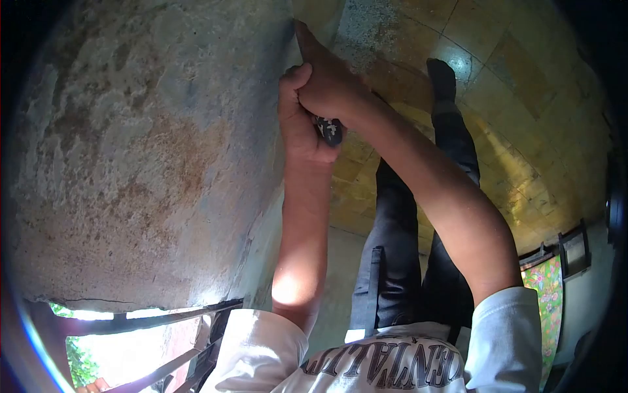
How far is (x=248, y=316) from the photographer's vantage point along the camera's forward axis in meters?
0.24

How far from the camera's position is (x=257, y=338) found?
207 millimetres

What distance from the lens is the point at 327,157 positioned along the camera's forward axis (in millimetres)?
229

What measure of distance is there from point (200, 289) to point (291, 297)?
13.4 centimetres

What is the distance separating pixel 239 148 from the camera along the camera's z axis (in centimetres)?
23.0

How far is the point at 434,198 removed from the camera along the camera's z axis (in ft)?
0.56

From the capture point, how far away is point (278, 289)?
0.28 metres

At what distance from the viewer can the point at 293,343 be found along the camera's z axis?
0.726 ft

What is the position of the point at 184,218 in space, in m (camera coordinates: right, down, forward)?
(-0.117, 0.019, 0.153)

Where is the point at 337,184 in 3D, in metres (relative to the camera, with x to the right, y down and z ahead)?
(0.158, -0.086, 1.337)

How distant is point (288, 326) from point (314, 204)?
0.18m

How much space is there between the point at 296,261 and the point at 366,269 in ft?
0.93

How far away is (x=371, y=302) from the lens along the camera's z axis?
1.352 ft

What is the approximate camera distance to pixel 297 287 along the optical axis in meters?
0.27

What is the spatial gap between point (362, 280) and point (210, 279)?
369 millimetres

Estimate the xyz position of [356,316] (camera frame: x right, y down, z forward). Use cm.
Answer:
(10.3, 29.0, 42.6)
